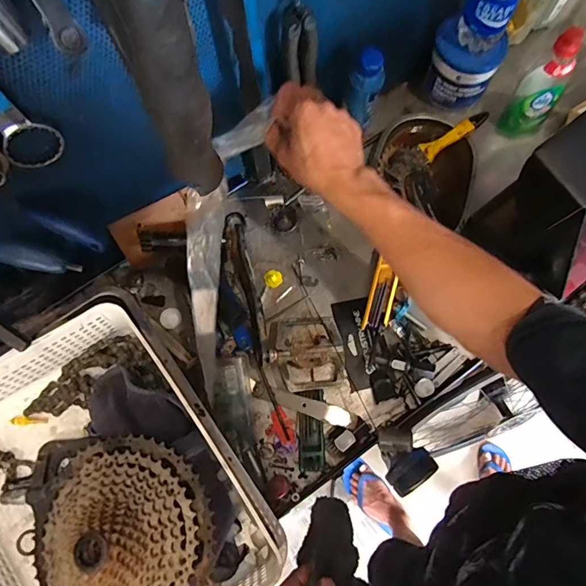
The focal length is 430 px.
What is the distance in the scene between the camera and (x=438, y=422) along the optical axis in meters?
1.285

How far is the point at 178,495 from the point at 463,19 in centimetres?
70.2

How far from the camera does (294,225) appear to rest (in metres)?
0.650

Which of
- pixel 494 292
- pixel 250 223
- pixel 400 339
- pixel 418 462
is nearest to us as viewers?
pixel 494 292

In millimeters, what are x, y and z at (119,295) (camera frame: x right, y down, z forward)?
(-210, 4, 537)

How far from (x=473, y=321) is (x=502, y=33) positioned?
0.454 m

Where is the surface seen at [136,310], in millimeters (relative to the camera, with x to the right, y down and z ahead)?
(-188, 23, 533)

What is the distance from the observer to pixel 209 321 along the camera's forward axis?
1.701 feet

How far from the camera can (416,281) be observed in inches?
17.05

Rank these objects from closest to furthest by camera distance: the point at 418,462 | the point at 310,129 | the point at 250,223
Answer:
the point at 310,129 < the point at 418,462 < the point at 250,223

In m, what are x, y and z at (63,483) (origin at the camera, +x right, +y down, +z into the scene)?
(-0.237, 0.198, 0.446)

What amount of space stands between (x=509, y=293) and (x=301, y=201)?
35.7 cm

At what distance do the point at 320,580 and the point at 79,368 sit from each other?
0.348 metres

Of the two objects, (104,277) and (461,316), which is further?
(104,277)

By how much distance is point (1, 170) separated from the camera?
1.344 feet

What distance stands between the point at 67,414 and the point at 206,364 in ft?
0.535

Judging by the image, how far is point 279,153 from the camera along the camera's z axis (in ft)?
1.626

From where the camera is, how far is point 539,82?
0.620 m

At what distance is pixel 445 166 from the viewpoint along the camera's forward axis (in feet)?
2.190

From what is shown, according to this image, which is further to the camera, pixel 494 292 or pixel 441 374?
pixel 441 374

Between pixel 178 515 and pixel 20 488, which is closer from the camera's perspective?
pixel 178 515

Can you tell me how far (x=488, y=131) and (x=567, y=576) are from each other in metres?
0.674

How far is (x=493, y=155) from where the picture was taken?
72.6 cm
